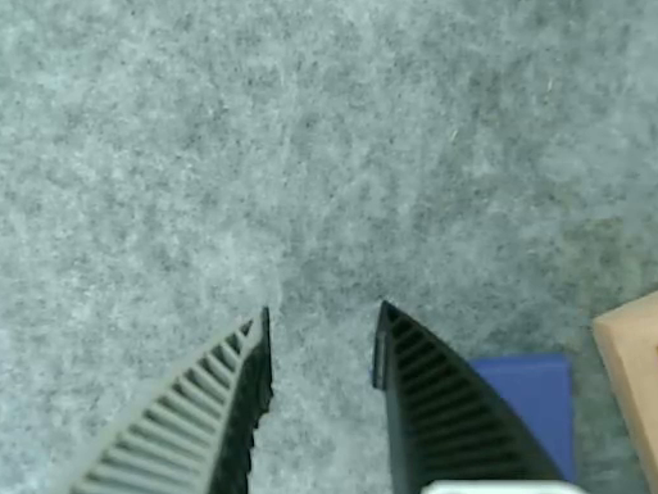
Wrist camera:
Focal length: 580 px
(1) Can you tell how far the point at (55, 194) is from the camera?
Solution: 13.8 centimeters.
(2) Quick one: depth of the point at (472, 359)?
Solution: 14.5 centimeters.
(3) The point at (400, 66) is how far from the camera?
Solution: 13.9 centimeters.
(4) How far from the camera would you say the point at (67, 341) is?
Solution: 14.2 centimeters.
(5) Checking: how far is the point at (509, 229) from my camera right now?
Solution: 14.2 centimeters.
